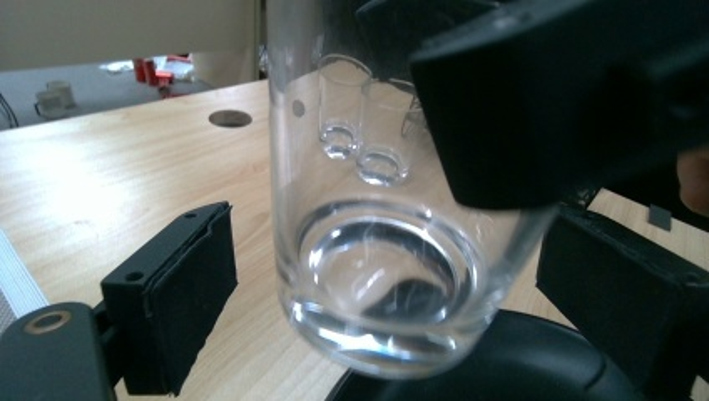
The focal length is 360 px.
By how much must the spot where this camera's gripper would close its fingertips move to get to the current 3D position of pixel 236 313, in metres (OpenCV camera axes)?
(-0.081, 0.062, 0.107)

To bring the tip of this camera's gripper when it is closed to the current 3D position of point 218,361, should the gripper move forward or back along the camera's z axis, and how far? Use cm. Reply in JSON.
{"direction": "forward", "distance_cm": 8.2}

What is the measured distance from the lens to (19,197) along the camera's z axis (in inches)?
10.63

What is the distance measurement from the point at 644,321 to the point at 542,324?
0.443 feet

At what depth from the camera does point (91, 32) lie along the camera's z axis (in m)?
1.283

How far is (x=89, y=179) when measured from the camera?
300 millimetres

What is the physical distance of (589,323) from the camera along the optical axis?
9.6cm

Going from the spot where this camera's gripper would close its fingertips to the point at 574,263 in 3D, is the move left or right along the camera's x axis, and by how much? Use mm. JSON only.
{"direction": "right", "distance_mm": 51}

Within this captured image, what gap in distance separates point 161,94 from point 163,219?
201.0cm

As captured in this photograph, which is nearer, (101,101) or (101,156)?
(101,156)

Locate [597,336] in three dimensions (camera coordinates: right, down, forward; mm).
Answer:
(63, 35, 94)

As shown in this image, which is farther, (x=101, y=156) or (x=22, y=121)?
(x=22, y=121)

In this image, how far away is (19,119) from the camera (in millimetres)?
1519

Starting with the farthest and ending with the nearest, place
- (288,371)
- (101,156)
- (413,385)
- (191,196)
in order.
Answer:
(101,156), (191,196), (288,371), (413,385)

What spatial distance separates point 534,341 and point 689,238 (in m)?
0.305

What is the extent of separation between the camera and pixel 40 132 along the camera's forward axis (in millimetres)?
344

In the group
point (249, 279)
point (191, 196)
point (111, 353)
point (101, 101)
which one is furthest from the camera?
point (101, 101)

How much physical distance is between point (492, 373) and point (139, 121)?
0.405 meters

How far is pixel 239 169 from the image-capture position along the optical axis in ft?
1.136

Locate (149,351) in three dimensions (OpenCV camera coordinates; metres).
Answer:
(-0.043, 0.032, 0.076)

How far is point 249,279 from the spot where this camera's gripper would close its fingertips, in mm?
159

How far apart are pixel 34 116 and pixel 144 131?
167.3 cm

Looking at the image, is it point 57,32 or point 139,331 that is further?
point 57,32

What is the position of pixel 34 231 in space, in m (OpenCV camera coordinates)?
(-0.220, 0.021, 0.247)

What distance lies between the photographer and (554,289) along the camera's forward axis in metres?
0.109

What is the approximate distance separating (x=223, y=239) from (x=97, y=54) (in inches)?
63.91

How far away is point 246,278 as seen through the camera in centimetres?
24.4
